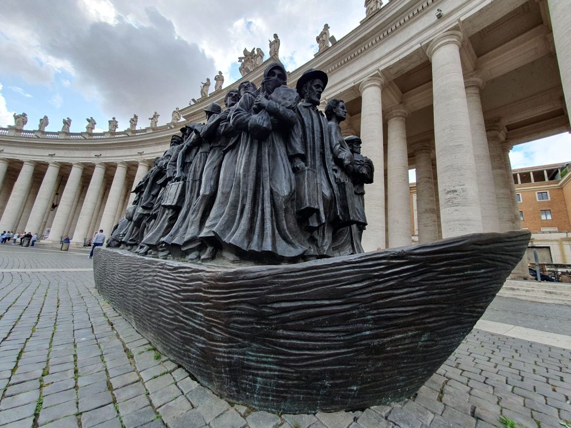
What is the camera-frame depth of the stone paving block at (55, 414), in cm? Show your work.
Opposite edges: (38, 420), (76, 420)
Real size across the line of sight ≈ 23.6 cm
Size in the image = 76 − 38 = 38 px
Focal length ≈ 230 px
Depth = focal length × real size / size in the image = 230 × 23.6 / 38 = 142.8 cm
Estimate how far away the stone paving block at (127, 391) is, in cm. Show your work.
Opposite edges: (115, 395), (144, 388)
Real size across the line of sight ≈ 20.9 cm
Size in the image = √((144 − 115)² + (395 − 388)²) = 30 px
Depth = focal length × real size / size in the image = 230 × 20.9 / 30 = 160.2 cm
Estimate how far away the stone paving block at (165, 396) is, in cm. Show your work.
Opposite edges: (151, 402), (178, 388)
Real size across the line of sight ≈ 20.5 cm
Size in the image = √((178 − 151)² + (402 − 388)²) = 30 px
Depth = focal length × real size / size in the image = 230 × 20.5 / 30 = 157.2 cm
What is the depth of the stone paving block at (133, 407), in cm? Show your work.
Opposite edges: (119, 411), (148, 401)
Real size across the line of sight ≈ 20.1 cm
Size in the image = √((148 − 119)² + (411 − 401)²) = 31 px
Depth = focal length × real size / size in the image = 230 × 20.1 / 31 = 149.1 cm
